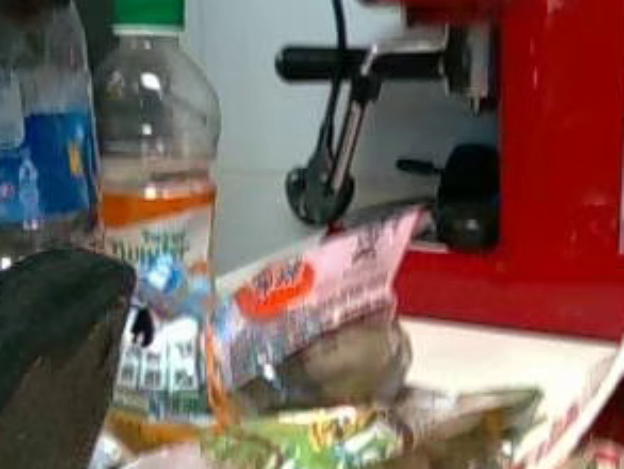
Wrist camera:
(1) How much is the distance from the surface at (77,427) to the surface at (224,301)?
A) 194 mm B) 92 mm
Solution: A
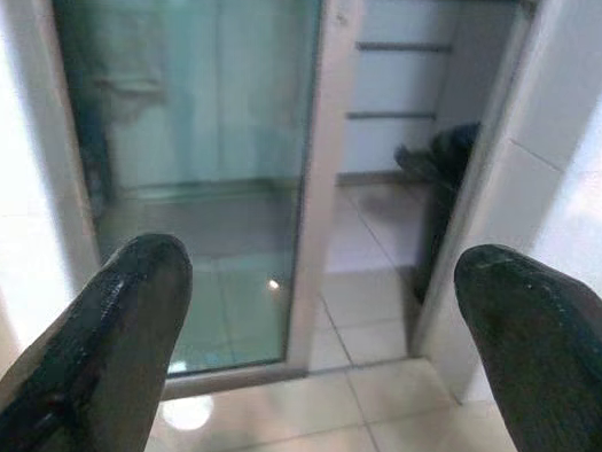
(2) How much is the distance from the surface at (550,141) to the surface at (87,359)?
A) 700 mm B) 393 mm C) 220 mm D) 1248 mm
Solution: A
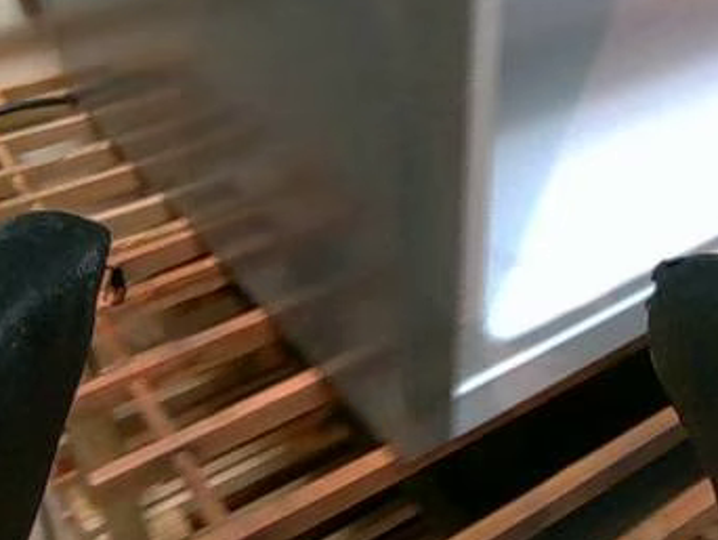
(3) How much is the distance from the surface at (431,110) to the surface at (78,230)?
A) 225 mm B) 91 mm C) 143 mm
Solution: C
